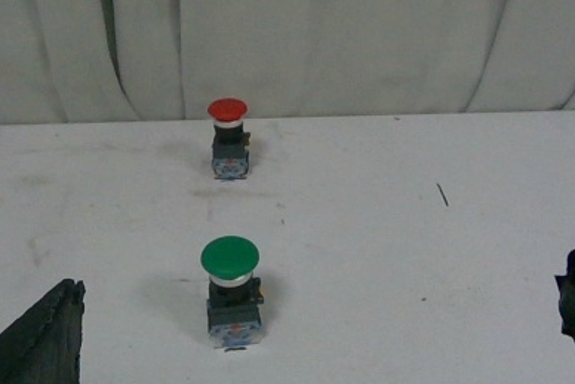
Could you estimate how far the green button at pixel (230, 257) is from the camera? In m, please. 0.378 meters.
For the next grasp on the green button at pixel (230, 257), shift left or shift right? Left.
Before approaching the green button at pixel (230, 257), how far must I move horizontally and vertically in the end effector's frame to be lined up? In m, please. 0.023 meters to the left, 0.179 meters down.
